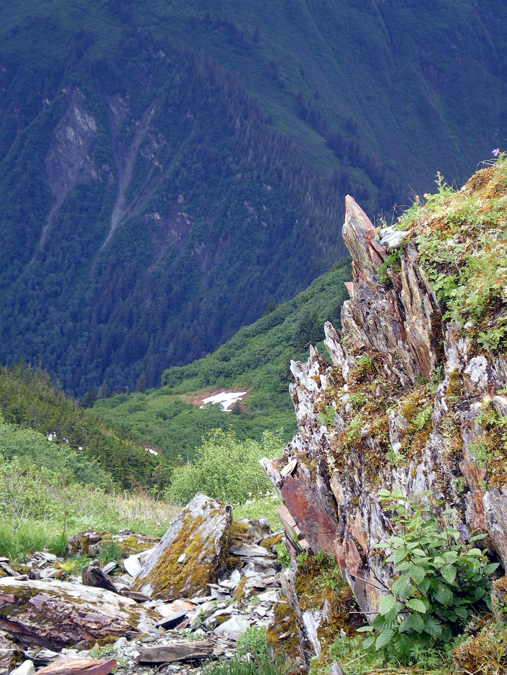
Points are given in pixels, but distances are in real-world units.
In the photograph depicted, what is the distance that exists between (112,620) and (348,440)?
497 cm

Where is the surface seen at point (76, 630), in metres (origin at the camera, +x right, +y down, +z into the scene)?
(-2.77, 4.58, 9.78)

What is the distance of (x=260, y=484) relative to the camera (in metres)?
32.0

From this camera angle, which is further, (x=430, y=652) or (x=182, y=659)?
(x=182, y=659)

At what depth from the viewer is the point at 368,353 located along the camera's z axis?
9477 mm

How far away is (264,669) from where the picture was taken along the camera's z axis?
740 centimetres

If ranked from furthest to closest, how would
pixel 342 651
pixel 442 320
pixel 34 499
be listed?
1. pixel 34 499
2. pixel 442 320
3. pixel 342 651

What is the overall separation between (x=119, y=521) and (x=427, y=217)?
42.1ft

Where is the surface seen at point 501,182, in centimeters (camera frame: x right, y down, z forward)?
(380, -238, 951)

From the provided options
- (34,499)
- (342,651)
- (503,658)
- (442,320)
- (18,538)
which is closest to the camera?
(503,658)

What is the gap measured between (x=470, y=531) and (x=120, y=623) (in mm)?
6091

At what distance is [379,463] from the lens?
7.95m

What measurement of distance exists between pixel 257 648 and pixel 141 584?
4368mm

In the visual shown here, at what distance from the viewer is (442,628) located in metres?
6.26

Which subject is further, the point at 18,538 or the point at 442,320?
the point at 18,538

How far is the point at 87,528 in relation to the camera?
16155 mm

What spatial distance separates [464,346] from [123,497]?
21.6 metres

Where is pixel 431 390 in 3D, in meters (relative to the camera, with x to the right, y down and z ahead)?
(2.26, 0.67, 7.92)

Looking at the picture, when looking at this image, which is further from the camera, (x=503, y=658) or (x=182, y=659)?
(x=182, y=659)

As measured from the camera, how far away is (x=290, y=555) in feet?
30.0

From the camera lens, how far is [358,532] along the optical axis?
777cm

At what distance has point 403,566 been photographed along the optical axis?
6268mm

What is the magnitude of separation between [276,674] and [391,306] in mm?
5072
